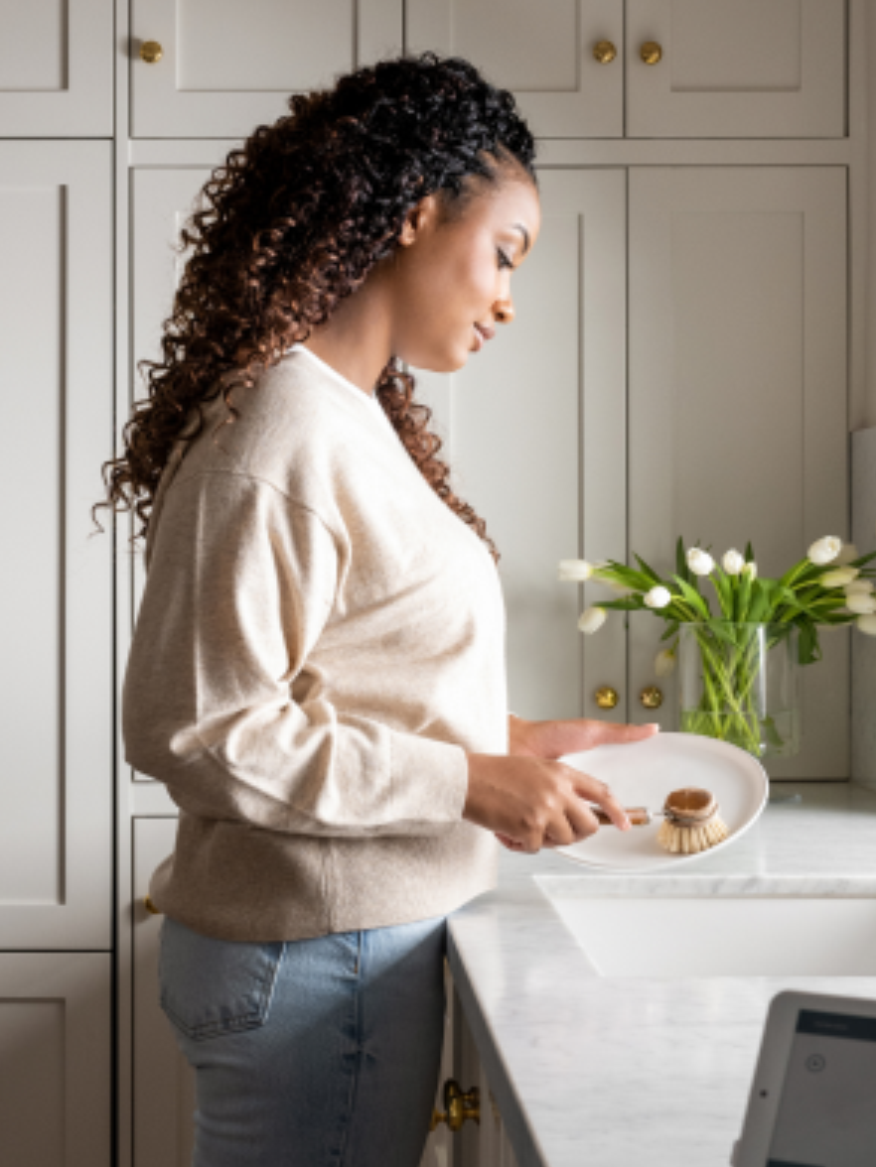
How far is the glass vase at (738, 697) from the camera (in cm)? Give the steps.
Edge pixels: (757, 623), (757, 758)
Physical size: about 18.7 cm
Size in the image = 758 - 623 = 135 px
Focal length: about 1600 px
Distance from the camera = focal length * physical size / size in the image = 1600 * 18.7 / 135 = 221.6 cm
